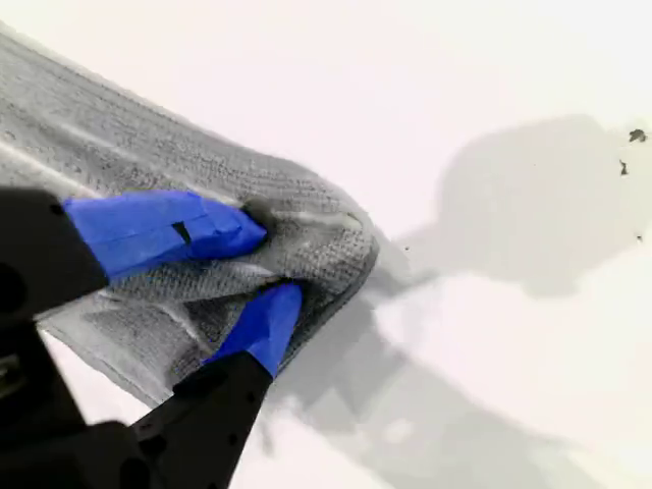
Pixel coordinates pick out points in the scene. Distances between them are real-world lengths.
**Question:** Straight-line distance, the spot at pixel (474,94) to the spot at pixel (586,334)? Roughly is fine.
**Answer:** 88 millimeters.

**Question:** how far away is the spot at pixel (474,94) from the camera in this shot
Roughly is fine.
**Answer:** 132 millimeters.

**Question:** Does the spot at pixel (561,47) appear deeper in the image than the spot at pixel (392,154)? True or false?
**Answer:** False.

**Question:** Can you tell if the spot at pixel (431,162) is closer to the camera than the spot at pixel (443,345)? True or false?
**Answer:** True.

